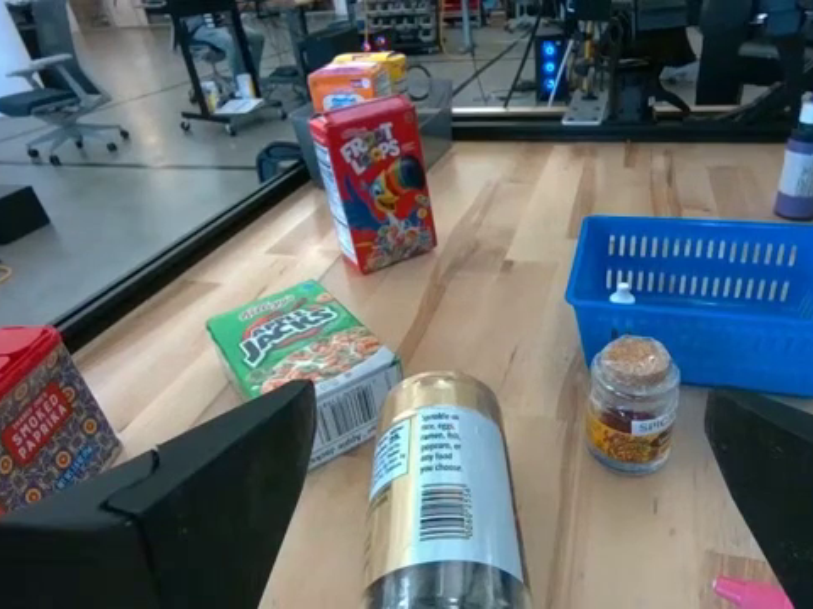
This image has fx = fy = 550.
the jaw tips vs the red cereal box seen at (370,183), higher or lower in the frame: lower
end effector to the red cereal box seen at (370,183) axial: 39 centimetres
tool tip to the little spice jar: 19 centimetres
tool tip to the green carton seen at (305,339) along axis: 23 centimetres
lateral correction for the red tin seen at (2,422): 23 centimetres to the left
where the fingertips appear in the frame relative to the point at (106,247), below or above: below
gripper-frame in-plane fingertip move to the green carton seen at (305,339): 11 centimetres to the left and 8 centimetres down
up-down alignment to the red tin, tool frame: 8 centimetres down
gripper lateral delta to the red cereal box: 9 centimetres to the left
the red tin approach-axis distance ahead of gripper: 12 centimetres
